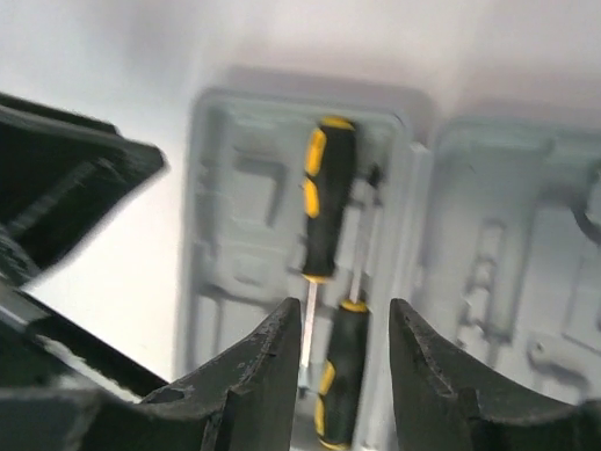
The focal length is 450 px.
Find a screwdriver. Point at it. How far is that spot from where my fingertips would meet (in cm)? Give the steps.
Where the fingertips would meet: at (343, 306), depth ≈ 14.9 cm
Screwdriver: at (337, 406), depth ≈ 24.6 cm
Forward = object depth - fingertip depth = 24.6 - 14.9 = 9.7 cm
Right of the fingertips ≈ -0.5 cm
Down from the fingertips ≈ 6.6 cm
Straight-line distance = √(forward² + right² + down²) = √(9.7² + (-0.5)² + 6.6²) = 11.7 cm
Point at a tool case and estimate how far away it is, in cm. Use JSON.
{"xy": [535, 238], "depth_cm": 22.1}
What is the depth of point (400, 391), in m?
0.11
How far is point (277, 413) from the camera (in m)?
0.09
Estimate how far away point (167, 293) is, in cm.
29.2
